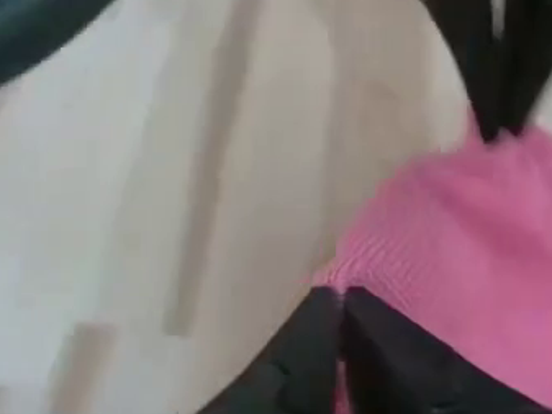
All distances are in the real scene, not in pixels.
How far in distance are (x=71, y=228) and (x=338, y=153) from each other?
11.8 centimetres

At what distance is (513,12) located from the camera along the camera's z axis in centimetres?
14.5

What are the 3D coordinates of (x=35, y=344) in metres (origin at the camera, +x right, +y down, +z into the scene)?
(-0.090, 0.051, 0.199)

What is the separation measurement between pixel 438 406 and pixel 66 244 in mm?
192

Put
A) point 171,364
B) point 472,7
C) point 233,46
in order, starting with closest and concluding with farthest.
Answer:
point 472,7
point 171,364
point 233,46

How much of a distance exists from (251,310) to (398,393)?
5.37 inches

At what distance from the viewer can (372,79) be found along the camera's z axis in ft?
0.837

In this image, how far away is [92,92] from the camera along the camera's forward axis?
264 millimetres

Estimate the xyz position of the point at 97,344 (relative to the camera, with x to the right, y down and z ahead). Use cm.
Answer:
(-6.6, 5.1, 19.7)

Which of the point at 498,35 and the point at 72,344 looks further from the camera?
the point at 72,344

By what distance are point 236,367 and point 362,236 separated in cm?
7.1

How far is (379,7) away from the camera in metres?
0.281

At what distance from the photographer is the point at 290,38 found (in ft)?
0.900

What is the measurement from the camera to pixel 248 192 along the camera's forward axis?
0.227 metres

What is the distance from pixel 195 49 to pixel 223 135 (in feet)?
0.195

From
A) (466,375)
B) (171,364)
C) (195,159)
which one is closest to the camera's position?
(466,375)

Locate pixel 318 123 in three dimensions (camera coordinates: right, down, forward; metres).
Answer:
(0.020, -0.038, 0.244)

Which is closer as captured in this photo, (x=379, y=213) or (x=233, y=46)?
(x=379, y=213)

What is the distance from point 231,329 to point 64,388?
6.2 cm

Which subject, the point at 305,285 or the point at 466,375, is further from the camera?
the point at 305,285

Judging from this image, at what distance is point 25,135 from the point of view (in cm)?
25.3

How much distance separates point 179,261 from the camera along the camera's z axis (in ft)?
0.696

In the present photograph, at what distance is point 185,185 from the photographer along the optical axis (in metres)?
0.231
